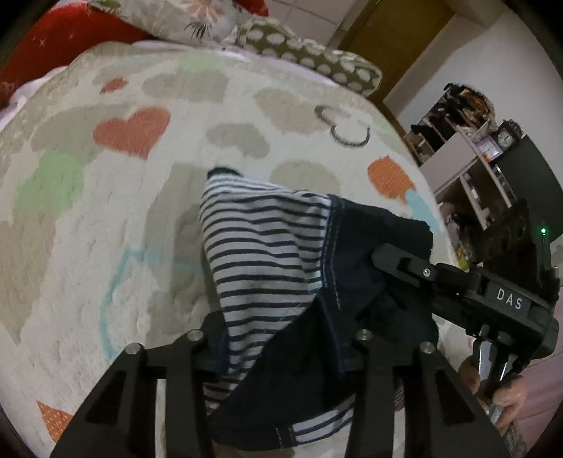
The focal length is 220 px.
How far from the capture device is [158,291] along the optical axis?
0.397ft

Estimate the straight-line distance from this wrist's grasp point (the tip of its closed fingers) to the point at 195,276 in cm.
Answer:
5.7

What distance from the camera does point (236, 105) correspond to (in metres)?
0.245

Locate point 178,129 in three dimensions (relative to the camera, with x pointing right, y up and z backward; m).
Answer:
(-0.107, 0.113, -0.190)

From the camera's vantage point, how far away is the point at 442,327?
206mm

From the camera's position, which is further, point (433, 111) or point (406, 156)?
point (433, 111)

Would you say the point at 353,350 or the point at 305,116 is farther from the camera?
the point at 305,116

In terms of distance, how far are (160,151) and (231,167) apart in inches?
2.85

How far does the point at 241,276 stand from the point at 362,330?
0.202ft

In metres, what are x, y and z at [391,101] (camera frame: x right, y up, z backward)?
(1.536, 1.862, -2.270)

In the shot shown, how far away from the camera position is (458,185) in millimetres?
1121

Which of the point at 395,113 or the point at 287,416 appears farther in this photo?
the point at 395,113

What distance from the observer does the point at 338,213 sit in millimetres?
127

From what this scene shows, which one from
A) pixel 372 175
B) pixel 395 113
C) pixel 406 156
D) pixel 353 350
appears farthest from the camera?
pixel 395 113

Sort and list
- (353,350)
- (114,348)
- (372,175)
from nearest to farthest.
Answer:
(353,350), (114,348), (372,175)

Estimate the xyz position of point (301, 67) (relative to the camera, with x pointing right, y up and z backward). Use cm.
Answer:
(5.4, 42.9, -42.5)

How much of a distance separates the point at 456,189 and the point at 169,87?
1.733 meters

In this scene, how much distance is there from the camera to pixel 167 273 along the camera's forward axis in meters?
0.129

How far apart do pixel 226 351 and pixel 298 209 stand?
0.085m

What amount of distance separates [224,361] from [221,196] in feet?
0.298

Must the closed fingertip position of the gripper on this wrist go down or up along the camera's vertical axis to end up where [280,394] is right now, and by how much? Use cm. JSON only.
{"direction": "down", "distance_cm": 4.3}

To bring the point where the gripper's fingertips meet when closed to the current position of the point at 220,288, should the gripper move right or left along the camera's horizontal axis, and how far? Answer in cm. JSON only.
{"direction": "left", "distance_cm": 2.9}

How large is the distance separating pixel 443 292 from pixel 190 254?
167mm

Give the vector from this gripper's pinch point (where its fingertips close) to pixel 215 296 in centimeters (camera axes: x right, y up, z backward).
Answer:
(-4.2, -0.5, -0.5)

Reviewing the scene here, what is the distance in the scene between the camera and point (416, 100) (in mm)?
1891

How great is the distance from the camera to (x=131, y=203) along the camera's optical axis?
139 millimetres

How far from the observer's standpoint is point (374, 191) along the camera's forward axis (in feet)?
0.860
